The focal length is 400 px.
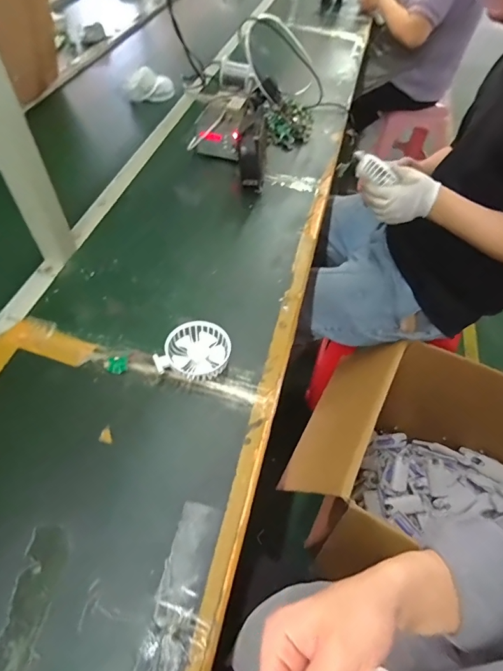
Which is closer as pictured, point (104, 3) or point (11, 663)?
point (11, 663)

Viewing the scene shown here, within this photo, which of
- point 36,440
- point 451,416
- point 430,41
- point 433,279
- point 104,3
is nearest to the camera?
point 36,440

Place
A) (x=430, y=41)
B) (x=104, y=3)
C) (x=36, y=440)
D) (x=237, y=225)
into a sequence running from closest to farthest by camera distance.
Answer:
(x=36, y=440) < (x=237, y=225) < (x=430, y=41) < (x=104, y=3)

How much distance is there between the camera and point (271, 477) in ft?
3.85

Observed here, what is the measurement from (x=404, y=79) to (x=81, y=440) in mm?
1756

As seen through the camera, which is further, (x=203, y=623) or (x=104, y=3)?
(x=104, y=3)

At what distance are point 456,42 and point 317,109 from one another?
0.77 m

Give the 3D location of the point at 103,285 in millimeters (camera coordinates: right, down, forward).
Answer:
(-242, -82, 650)

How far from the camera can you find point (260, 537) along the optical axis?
1.05m

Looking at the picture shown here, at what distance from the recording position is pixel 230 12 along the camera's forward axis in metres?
1.90

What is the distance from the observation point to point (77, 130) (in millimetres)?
1145

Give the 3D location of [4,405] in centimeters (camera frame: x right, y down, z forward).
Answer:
(-32.5, 9.2, 52.4)

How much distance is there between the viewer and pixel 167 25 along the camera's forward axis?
2.01m

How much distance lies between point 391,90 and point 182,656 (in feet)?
6.38

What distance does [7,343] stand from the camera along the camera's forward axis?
1.876 ft

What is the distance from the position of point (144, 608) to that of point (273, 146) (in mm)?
895

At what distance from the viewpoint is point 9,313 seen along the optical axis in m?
0.60

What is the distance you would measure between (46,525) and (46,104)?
107.2 cm

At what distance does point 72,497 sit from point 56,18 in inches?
63.34

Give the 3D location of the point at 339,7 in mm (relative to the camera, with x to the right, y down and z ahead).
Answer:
(330, -1234, 1496)

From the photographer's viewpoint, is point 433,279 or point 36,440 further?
point 433,279

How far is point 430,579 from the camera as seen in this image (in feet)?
0.97

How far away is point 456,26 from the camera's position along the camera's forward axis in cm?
131.6
